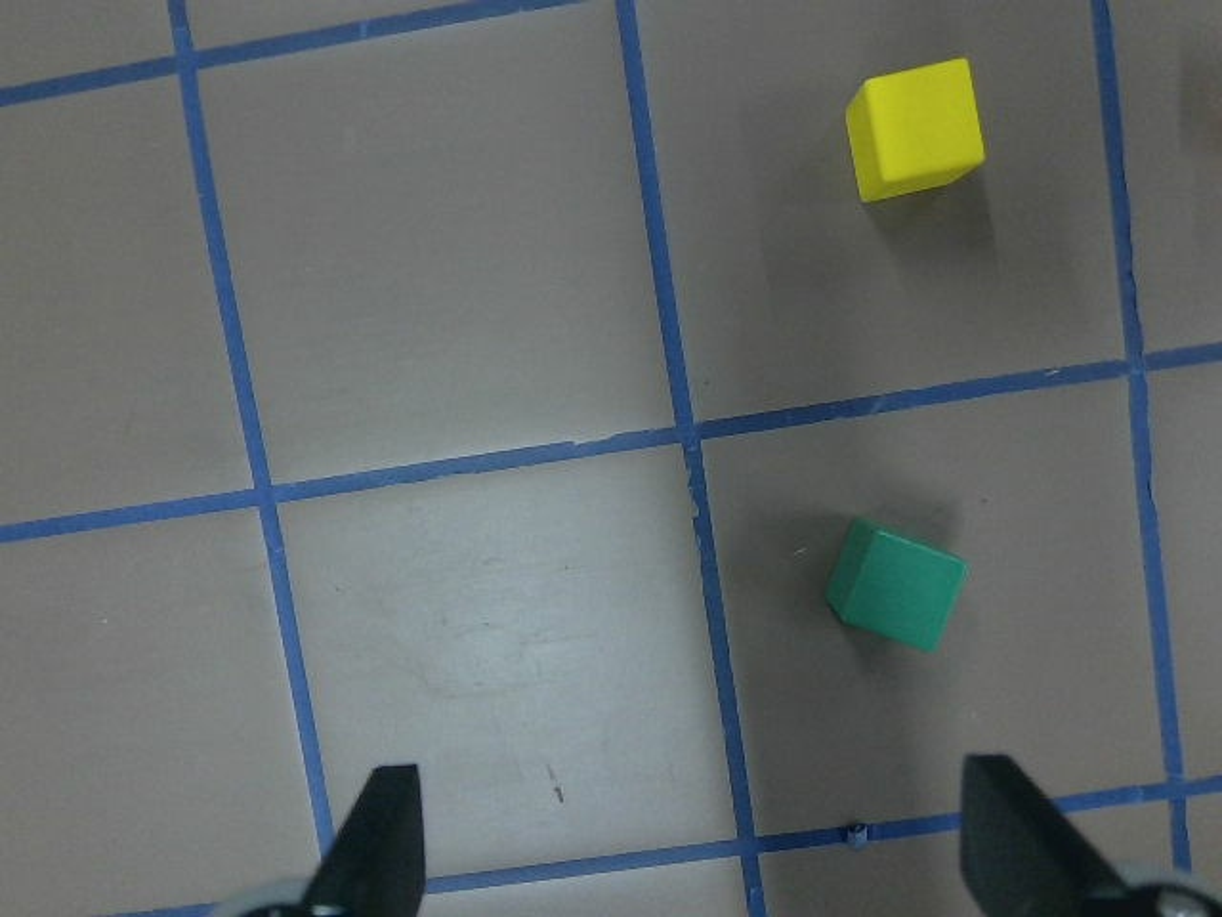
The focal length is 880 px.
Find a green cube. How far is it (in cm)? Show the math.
Location: (892, 587)
Edges: (836, 563), (951, 609)
Size in the image = sqrt((951 - 836)^2 + (609 - 563)^2) = 124 px
Real size ≈ 6.3 cm
Depth = focal length * real size / size in the image = 880 * 6.3 / 124 = 44.7 cm
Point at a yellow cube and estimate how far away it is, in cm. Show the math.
Location: (913, 119)
Edges: (850, 144), (979, 115)
Size in the image = sqrt((979 - 850)^2 + (144 - 115)^2) = 132 px
Real size ≈ 6.2 cm
Depth = focal length * real size / size in the image = 880 * 6.2 / 132 = 41.3 cm
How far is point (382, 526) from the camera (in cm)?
49.8
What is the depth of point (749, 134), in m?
0.471
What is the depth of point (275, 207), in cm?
48.3
